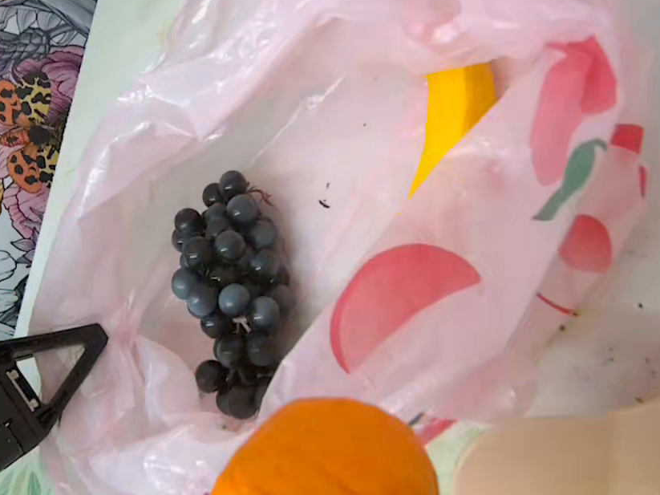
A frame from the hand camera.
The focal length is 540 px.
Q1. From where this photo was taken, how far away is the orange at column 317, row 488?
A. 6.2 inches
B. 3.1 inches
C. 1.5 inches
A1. B.

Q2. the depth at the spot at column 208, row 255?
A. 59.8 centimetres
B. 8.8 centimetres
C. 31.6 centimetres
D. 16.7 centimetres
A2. C.

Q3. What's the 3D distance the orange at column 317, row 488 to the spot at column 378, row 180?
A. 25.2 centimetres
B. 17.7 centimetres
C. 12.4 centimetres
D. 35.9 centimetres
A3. A.

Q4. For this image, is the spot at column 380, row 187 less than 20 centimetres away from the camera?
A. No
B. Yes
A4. A.

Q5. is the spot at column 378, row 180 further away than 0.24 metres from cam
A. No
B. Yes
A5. B.

